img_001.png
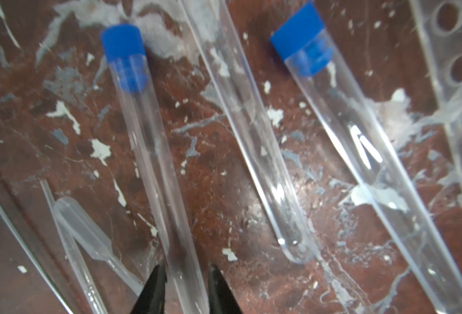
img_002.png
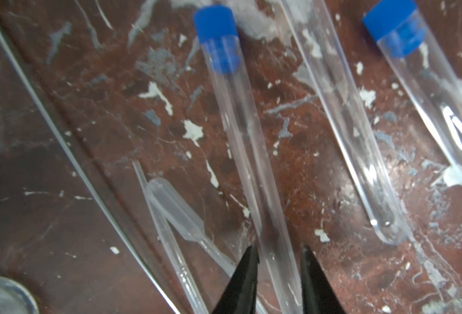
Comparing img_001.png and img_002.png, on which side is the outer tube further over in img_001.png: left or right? left
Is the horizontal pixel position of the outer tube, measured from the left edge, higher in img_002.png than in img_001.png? yes
